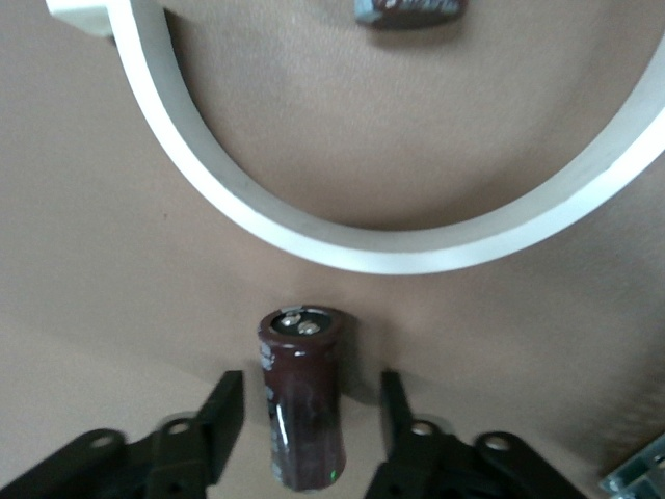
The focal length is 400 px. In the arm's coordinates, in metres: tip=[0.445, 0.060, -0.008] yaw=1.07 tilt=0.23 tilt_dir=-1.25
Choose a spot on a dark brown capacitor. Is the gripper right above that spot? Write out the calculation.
Dark brown capacitor: at (301, 400)
Where the gripper would land: (310, 406)
Error right in the picture ≈ 0.004 m
Error up in the picture ≈ 0.020 m
Picture right, in the arm's axes = (cos(yaw), sin(yaw)) = (cos(1.07), sin(1.07)) = (0.480, 0.877)
Picture up, in the arm's axes = (-sin(yaw), cos(yaw)) = (-0.877, 0.480)
Move = error right · picture right + error up · picture up = 0.004 · (0.480, 0.877) + 0.020 · (-0.877, 0.480) = (-0.016, 0.013) m
Target = tip + move = (0.445, 0.060) + (-0.016, 0.013) = (0.429, 0.073) m
Distance to move = √((-0.016)² + 0.013²) = 0.021 m
Lined up (within 0.02 m)? 0.021 ≥ 0.02, so no
